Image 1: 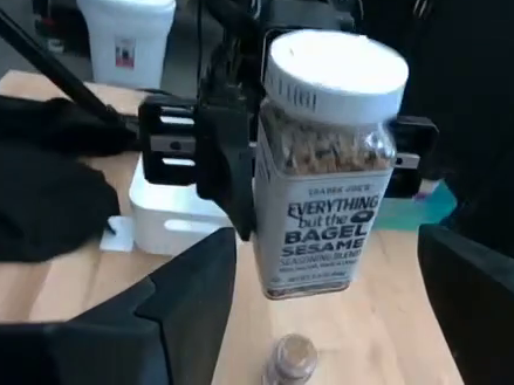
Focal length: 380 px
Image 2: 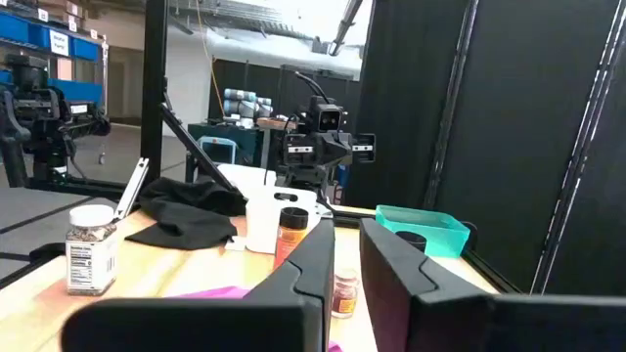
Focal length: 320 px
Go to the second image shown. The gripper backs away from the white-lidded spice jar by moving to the right.
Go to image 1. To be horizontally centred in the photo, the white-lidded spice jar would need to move left.
